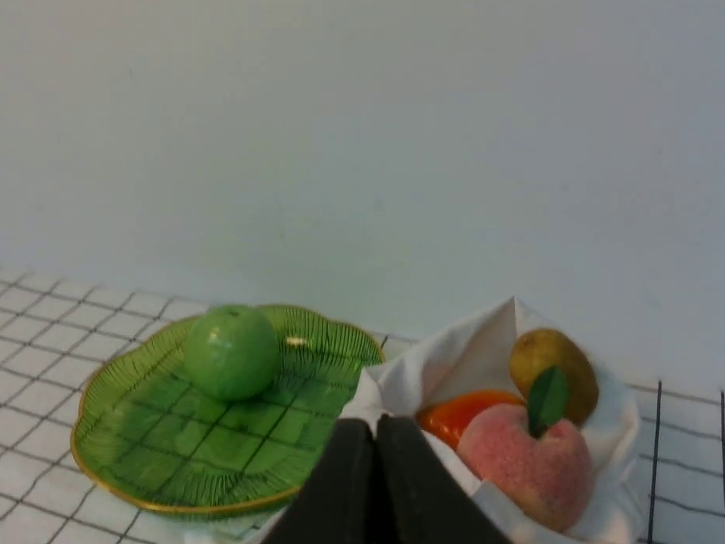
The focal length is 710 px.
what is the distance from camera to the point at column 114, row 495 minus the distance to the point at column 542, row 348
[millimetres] Roughly 69 millimetres.
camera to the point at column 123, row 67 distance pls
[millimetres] It's 629 millimetres away.
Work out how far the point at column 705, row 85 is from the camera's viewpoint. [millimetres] Roughly 483 millimetres from the viewpoint.
